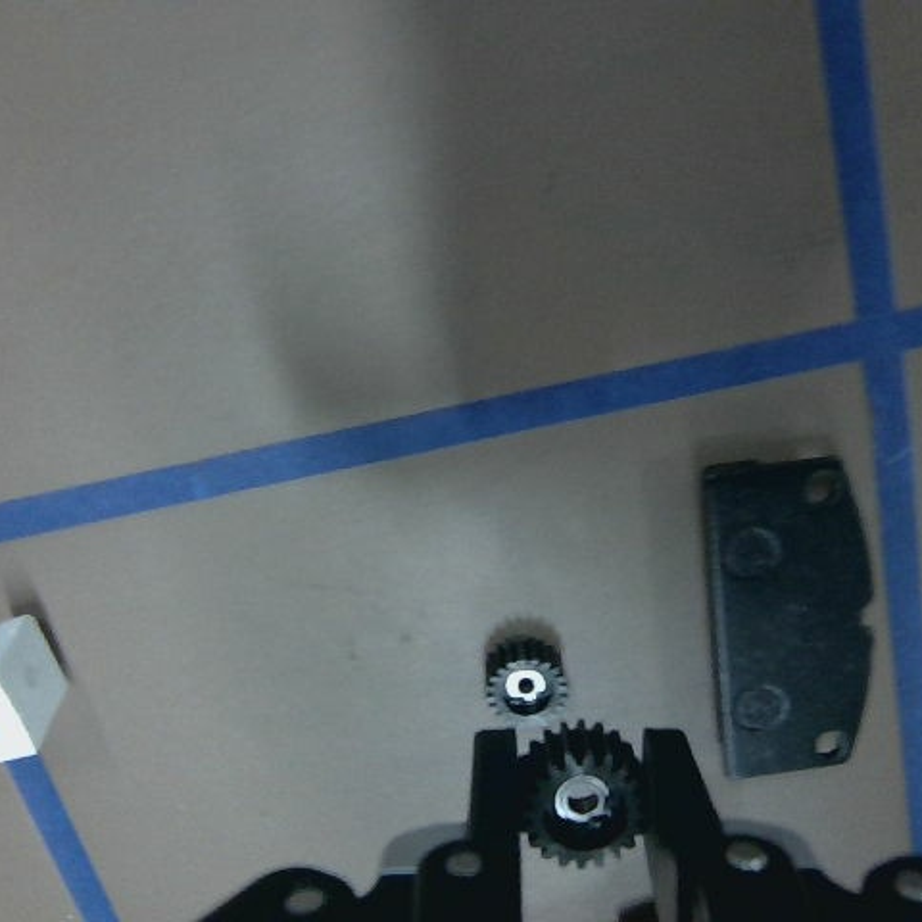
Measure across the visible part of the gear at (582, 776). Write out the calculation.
Real size ≈ 2.4 cm
Edges: (581, 723), (585, 863)
Size in pixels = √((585 − 581)² + (863 − 723)²) = 140 px
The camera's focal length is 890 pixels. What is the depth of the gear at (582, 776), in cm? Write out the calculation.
Depth = focal length × real size ÷ size in pixels = 890 × 2.4 ÷ 140 = 15.3 cm
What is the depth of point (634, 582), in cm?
23.3
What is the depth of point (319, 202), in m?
0.199
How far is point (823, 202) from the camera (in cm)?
20.5
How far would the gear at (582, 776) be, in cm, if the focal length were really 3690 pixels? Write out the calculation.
Depth = focal length × real size ÷ size in pixels = 3690 × 2.4 ÷ 140 = 63.3 cm
